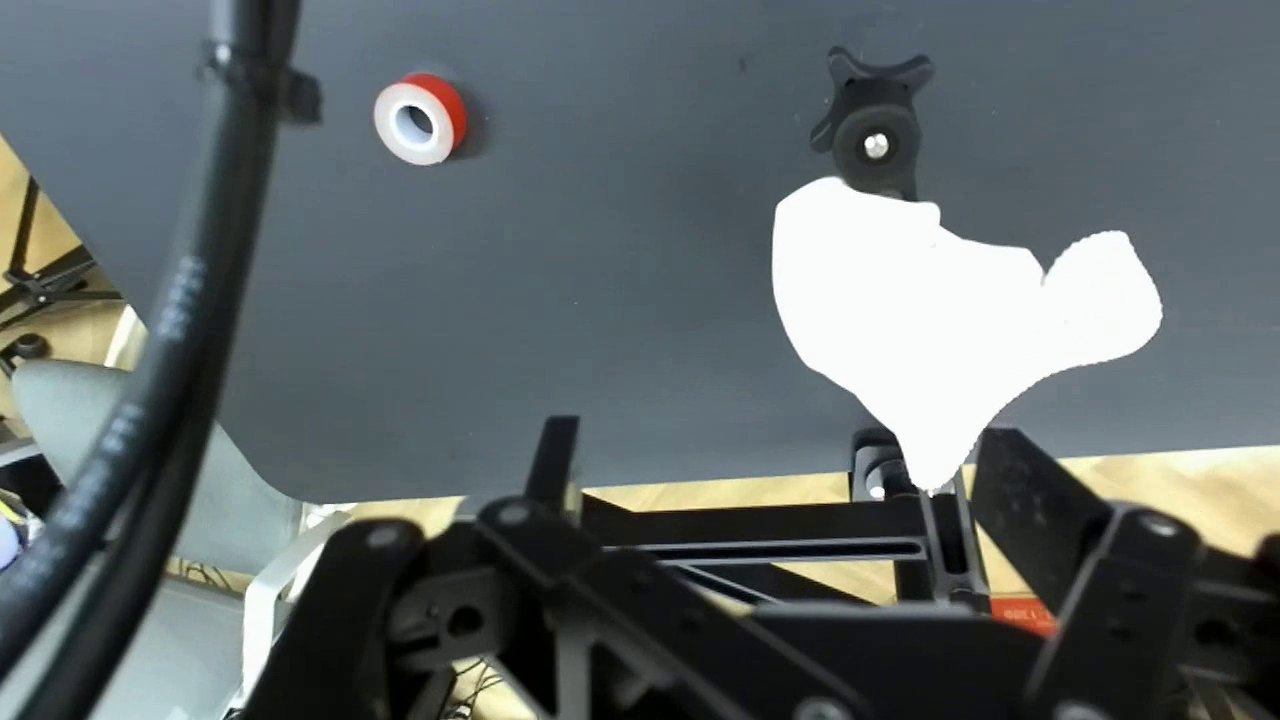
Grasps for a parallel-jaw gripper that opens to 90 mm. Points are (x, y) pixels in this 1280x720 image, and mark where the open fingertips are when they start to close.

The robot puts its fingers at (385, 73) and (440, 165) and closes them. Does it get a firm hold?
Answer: Yes

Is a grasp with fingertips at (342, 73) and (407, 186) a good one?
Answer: No

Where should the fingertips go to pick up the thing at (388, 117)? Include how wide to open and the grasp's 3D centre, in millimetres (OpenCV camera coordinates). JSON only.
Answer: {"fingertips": [[381, 69], [462, 163]], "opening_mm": 74, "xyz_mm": [-144, -160, 478]}

